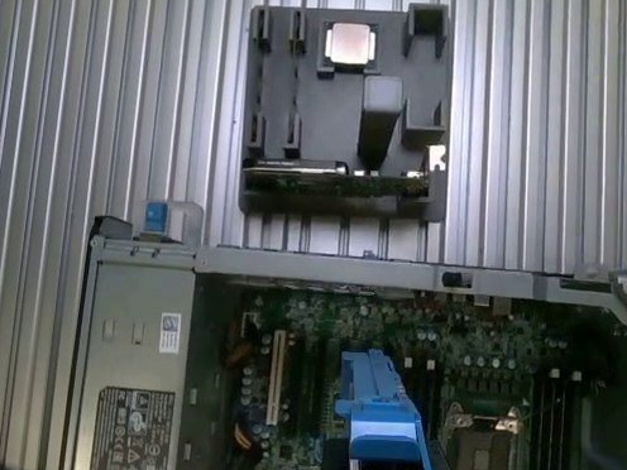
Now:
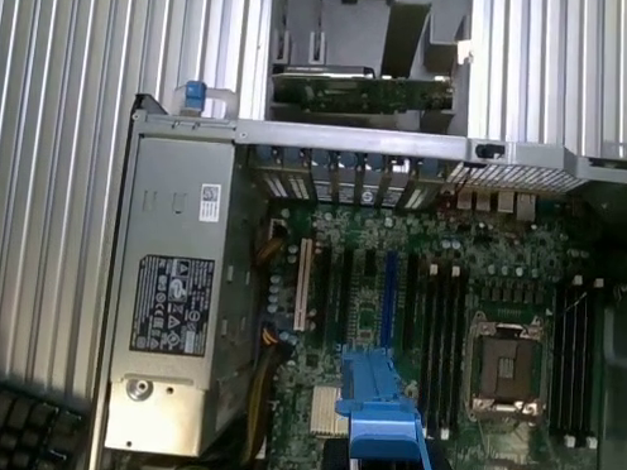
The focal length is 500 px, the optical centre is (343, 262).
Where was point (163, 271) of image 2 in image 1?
[123, 403]
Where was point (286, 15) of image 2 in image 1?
[260, 93]
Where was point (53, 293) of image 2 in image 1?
[25, 379]
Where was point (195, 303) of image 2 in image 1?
[155, 437]
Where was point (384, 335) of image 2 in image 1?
hidden
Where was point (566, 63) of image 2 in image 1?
[548, 141]
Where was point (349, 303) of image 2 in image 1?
[323, 394]
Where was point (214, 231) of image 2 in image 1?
[174, 363]
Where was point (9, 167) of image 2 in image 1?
out of view
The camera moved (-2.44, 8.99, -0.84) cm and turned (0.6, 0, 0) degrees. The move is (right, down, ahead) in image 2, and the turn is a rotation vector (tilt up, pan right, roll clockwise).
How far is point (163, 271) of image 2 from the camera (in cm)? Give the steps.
Match in image 1: (123, 403)
Lens distortion: small
Without the rotation = (123, 403) rotated by (-0.6, 0, 0) degrees = (122, 409)
Disparity in y = 409 − 271 = 138 px
Pixels from centre = 409 − 262 = 147 px
Depth = (focal length × move down − pixels from centre × move ahead) ÷ disparity = (500 × 8.99 − 147 × (-0.84)) ÷ 138 = (4495 − (-123.48)) ÷ 138 = 4618.48 ÷ 138 = 33.5 cm
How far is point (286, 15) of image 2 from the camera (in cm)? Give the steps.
Match in image 1: (260, 93)
Lens distortion: small
Without the rotation = (260, 93) rotated by (-0.6, 0, 0) degrees = (260, 99)
Disparity in y = 99 − 15 = 84 px
Pixels from centre = 99 − 262 = -163 px
Depth = (focal length × move down − pixels from centre × move ahead) ÷ disparity = (500 × 8.99 − (-163) × (-0.84)) ÷ 84 = (4495 − 136.92) ÷ 84 = 4358.08 ÷ 84 = 51.9 cm
